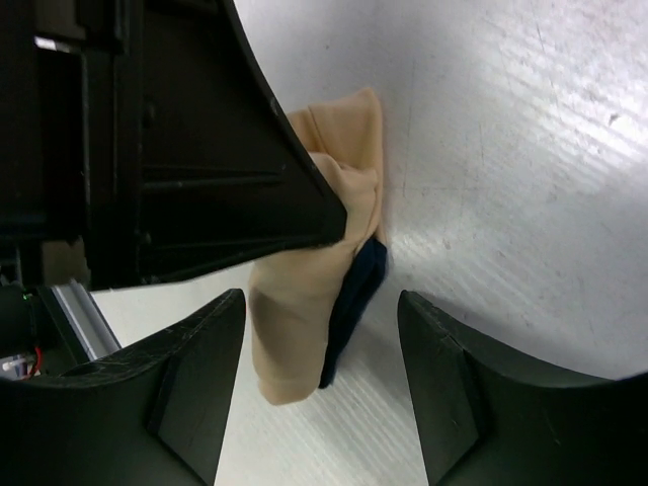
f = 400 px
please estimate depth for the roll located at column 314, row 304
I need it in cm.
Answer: 15
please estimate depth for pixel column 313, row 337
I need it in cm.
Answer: 16
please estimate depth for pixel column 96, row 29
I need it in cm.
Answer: 7
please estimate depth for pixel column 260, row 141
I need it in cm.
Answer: 11
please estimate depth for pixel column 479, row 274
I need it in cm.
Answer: 13
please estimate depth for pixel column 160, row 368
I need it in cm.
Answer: 8
